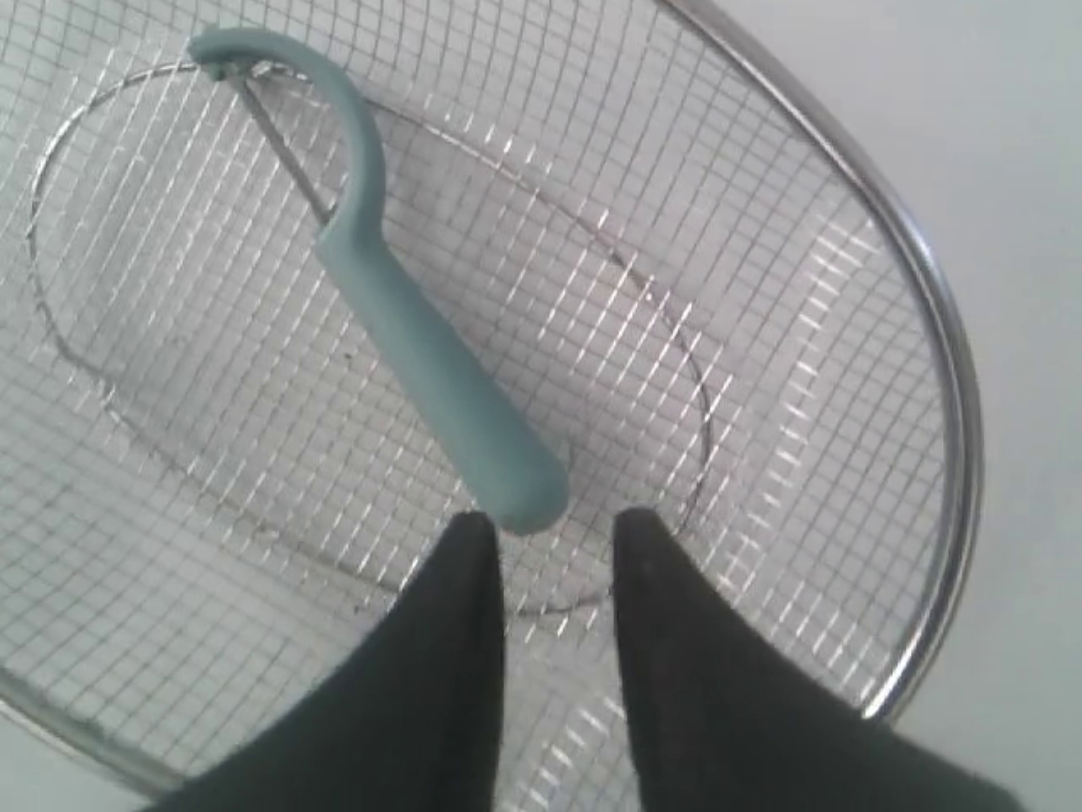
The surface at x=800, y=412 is 0.000m above the table.
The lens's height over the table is 0.236m.
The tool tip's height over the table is 0.118m.
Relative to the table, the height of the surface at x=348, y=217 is 0.019m.
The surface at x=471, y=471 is 0.023m above the table.
